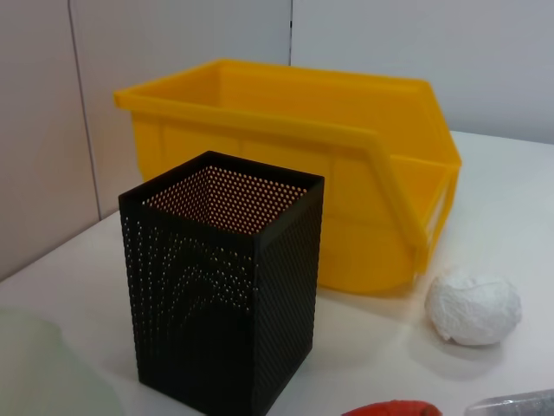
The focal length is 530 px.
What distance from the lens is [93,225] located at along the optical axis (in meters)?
0.439

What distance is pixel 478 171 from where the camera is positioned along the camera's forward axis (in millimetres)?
563

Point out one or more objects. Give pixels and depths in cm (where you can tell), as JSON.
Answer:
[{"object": "black mesh pen holder", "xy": [226, 287]}, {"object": "white paper ball", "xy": [473, 307], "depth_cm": 29.3}]

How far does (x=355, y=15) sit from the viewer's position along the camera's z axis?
698mm

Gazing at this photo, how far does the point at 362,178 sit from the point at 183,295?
0.128 meters

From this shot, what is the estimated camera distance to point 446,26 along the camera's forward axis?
26.11 inches

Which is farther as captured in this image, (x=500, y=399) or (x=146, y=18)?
(x=146, y=18)

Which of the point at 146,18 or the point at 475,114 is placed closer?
the point at 146,18

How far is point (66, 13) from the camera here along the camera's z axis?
0.368 m

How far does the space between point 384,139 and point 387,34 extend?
32.9 centimetres

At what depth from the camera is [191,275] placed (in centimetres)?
23.0

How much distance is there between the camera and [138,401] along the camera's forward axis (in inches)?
10.71

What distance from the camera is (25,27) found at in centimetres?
34.1

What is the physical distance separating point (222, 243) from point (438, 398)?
151mm

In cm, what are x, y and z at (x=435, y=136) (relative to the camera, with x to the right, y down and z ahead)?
(12.5, -5.6, 40.4)

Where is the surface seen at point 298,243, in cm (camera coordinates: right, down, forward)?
(1.3, 1.6, 24.7)

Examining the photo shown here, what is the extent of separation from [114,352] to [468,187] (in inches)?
14.70
